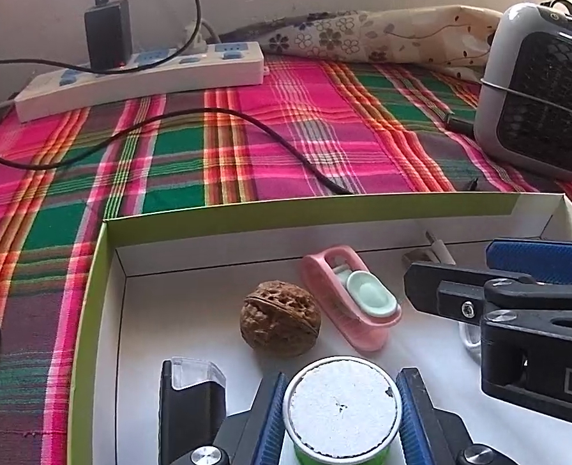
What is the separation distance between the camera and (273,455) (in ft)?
0.29

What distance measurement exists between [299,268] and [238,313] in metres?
0.04

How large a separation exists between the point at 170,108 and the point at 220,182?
5.16 inches

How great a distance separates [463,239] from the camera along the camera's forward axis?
194mm

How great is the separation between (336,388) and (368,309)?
42mm

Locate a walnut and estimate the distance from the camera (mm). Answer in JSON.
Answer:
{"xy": [281, 318], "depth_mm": 135}

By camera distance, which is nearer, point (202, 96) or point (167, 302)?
point (167, 302)

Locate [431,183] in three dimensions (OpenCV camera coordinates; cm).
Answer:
(9.4, -3.4, 24.5)

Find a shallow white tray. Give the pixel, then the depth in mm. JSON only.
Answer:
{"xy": [110, 333], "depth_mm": 142}

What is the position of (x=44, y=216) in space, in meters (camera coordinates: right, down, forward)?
(-0.150, -0.014, 0.211)

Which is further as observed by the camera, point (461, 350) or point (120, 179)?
point (120, 179)

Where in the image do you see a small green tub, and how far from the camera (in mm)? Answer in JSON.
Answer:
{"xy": [341, 426], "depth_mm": 95}

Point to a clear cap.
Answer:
(196, 373)

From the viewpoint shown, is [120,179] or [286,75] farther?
[286,75]

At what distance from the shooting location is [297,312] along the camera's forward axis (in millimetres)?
136

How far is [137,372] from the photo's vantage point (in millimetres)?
140

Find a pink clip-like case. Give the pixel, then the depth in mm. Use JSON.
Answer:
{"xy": [353, 297], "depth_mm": 144}

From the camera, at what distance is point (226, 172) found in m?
0.24

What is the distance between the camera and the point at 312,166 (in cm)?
24.3

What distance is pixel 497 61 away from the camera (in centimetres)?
23.5

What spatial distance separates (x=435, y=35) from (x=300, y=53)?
156mm

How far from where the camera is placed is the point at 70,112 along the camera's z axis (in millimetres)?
326

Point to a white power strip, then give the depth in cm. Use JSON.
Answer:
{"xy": [142, 80], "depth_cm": 33.1}
